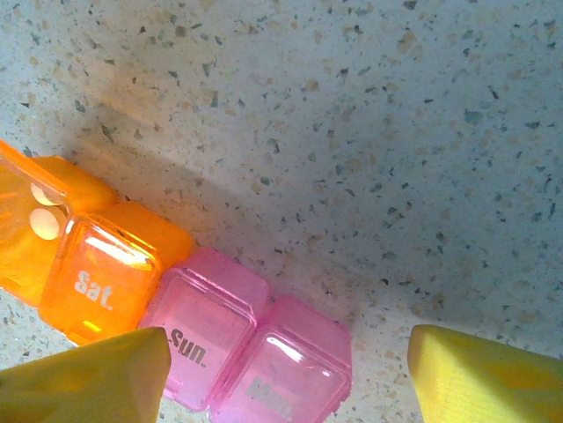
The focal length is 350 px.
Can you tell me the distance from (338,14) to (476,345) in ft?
0.286

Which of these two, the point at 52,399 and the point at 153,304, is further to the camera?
the point at 153,304

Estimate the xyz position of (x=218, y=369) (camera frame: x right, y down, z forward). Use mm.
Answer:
(-18, 42, 94)

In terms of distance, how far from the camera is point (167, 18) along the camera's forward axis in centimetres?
9.7

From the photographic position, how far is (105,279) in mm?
95

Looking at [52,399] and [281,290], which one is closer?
[52,399]

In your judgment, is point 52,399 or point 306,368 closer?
point 52,399

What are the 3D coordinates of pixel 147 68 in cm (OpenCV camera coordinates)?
(-4.0, -4.3, 10.1)

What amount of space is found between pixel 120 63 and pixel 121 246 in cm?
5.5

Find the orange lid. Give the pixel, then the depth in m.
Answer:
(101,283), 0.095 m

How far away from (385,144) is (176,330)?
0.251 ft

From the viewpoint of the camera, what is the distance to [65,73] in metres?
0.106

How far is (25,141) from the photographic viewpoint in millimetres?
114

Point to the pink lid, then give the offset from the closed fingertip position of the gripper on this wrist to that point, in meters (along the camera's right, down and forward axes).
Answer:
[204, 328], offset (-0.022, -0.004, -0.001)

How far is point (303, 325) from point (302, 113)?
0.197 feet

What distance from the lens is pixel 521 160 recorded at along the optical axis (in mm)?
89

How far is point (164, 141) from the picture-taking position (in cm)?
10.5

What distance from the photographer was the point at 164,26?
9.8 cm

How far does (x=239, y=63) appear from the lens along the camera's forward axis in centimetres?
9.6
